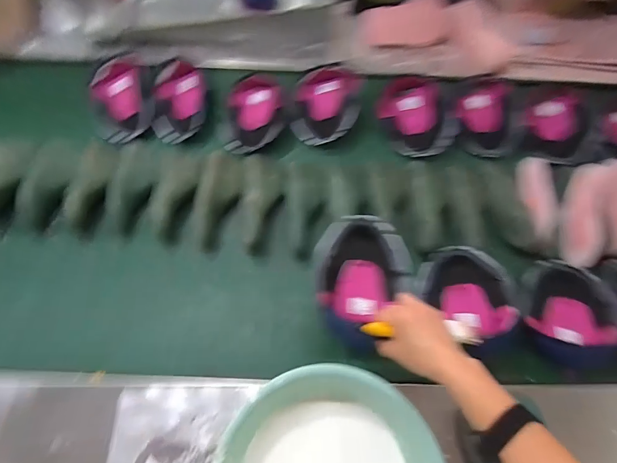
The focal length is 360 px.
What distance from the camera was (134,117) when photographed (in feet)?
2.855

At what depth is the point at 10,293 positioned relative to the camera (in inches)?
26.87

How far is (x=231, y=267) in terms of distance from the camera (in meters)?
0.731

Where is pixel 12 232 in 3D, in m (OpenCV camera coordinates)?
(-0.598, 0.003, 0.721)

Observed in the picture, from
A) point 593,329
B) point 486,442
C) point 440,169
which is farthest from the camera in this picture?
point 440,169

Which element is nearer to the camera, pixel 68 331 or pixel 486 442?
pixel 486 442

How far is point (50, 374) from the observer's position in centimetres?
62.0

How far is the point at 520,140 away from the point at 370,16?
0.550 metres

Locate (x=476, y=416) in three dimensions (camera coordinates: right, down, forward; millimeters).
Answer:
(175, 193, 373)

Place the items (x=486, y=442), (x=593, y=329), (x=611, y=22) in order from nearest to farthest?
1. (x=486, y=442)
2. (x=593, y=329)
3. (x=611, y=22)

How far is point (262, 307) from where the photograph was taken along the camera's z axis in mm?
719

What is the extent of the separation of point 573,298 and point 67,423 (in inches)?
37.40

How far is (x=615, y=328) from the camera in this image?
0.631m

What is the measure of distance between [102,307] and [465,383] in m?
0.644

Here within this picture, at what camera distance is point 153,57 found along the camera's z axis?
0.914 metres

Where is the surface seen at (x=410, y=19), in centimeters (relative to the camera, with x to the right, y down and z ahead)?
(28.4, -58.9, 98.9)

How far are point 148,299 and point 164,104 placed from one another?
0.485m

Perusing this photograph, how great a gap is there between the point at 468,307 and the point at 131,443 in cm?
66.5

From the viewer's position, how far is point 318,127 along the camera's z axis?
2.918ft

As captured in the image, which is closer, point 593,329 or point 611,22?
point 593,329

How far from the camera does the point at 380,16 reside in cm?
101.5

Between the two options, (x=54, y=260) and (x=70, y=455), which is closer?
(x=70, y=455)

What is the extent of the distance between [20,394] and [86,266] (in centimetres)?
23.8
